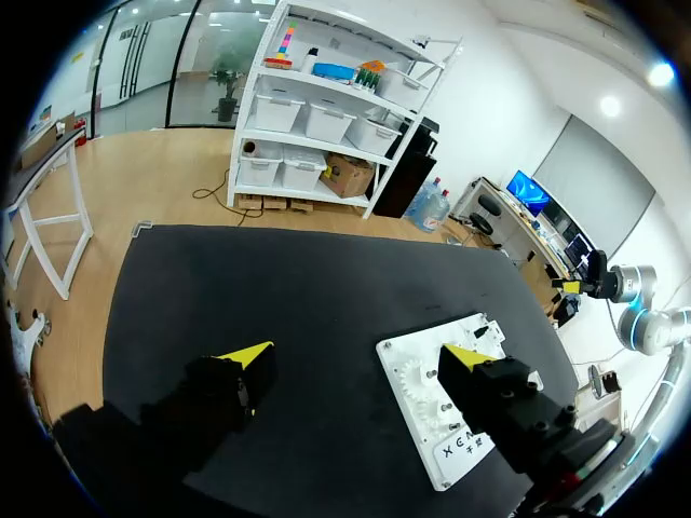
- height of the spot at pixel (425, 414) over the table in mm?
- 16 millimeters
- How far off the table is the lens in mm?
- 257 millimeters
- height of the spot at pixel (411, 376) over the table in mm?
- 21 millimeters
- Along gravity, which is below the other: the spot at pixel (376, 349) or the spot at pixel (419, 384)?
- the spot at pixel (376, 349)
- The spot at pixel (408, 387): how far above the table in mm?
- 17 millimeters
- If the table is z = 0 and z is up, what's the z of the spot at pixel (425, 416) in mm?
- 15 millimeters
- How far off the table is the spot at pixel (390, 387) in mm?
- 0 millimeters
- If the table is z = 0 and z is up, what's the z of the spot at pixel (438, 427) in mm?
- 16 millimeters
